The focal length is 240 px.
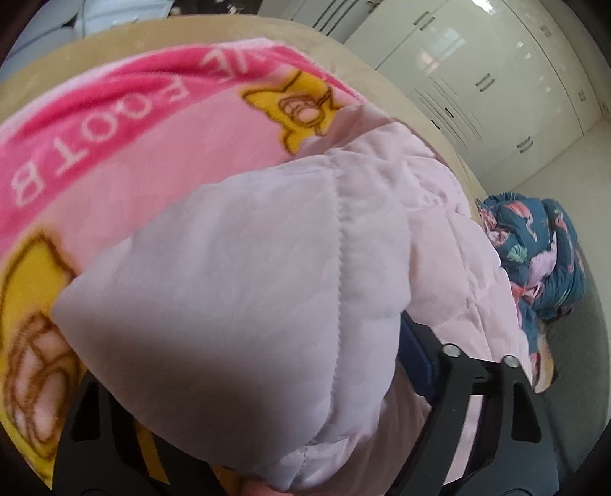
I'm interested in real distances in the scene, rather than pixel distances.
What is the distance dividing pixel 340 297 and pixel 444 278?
7.7 centimetres

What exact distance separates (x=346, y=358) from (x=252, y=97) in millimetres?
283

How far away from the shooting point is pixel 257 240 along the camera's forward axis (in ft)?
0.231

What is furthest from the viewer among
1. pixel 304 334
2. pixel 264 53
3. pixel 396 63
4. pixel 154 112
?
pixel 396 63

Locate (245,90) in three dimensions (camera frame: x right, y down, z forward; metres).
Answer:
(-0.073, -0.186, 0.236)

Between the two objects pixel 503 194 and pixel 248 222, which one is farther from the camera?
pixel 503 194

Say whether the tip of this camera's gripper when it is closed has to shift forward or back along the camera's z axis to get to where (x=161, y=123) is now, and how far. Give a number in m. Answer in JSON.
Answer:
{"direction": "forward", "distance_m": 0.029}

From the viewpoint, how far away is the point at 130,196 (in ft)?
0.409

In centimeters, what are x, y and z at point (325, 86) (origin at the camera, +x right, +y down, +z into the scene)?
(3.1, -24.1, 30.5)

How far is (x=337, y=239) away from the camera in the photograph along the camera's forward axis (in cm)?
7.7

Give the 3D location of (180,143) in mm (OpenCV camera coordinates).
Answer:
(-104, -83, 163)

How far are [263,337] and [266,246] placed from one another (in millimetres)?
27

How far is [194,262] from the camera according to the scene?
0.210 ft

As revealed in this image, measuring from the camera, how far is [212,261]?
6.5 centimetres

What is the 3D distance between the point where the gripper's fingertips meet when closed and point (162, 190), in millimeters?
123

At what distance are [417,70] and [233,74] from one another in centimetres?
224.6

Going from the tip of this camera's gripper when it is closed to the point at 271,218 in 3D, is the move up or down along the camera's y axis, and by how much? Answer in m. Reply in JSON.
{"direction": "up", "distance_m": 0.043}

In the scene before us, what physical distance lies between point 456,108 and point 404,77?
590 mm

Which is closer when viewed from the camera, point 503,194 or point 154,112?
point 154,112

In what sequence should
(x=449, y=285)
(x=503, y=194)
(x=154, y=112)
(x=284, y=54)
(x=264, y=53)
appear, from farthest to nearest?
(x=503, y=194), (x=284, y=54), (x=264, y=53), (x=154, y=112), (x=449, y=285)

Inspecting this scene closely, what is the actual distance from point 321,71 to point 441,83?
6.768 ft

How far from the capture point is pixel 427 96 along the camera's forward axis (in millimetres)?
1719

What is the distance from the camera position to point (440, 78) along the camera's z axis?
152.6cm

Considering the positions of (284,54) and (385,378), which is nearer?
(385,378)

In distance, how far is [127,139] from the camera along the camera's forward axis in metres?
0.135

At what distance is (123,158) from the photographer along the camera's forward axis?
130 millimetres

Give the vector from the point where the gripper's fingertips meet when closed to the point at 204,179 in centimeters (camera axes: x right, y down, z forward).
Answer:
(-7.6, -8.3, 3.3)
